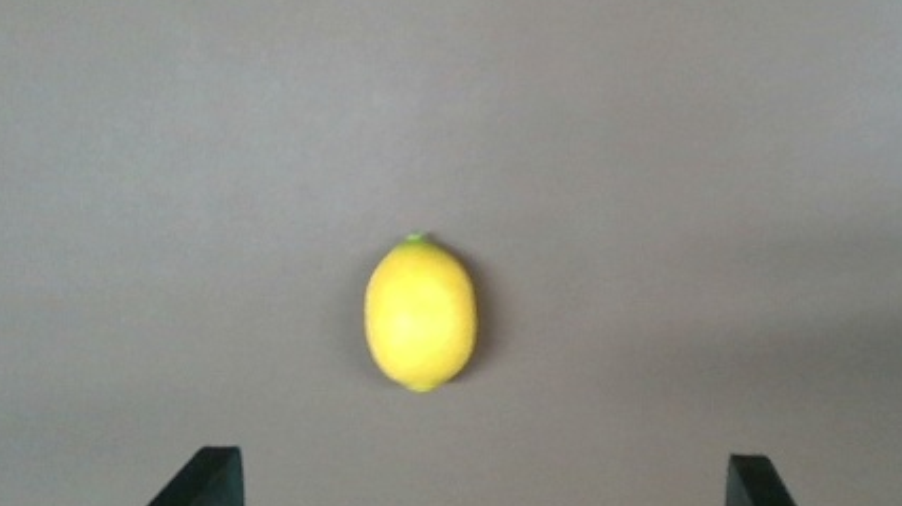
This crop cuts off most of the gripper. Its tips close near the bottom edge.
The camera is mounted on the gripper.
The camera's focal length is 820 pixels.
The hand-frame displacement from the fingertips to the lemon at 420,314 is 6 centimeters to the left, 4 centimeters down and 30 centimeters forward.
